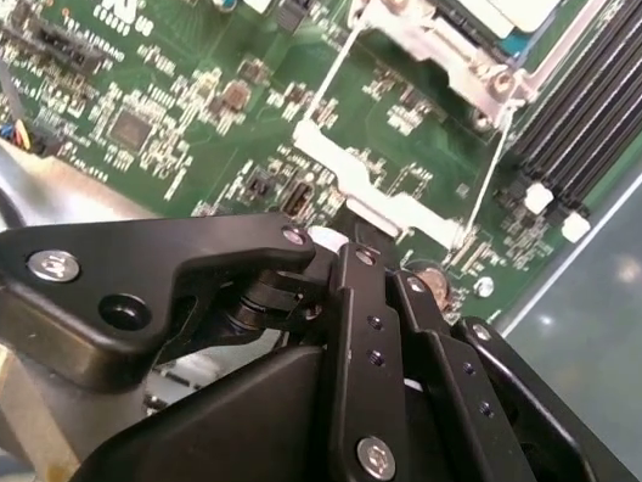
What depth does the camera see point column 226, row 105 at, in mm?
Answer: 165 millimeters
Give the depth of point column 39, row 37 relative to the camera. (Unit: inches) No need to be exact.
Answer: 6 inches
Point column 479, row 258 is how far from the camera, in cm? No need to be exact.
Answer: 19 centimeters
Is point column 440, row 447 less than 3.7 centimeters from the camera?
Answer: No
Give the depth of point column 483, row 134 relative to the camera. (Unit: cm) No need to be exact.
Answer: 17 centimeters
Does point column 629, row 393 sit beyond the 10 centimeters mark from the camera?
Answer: Yes
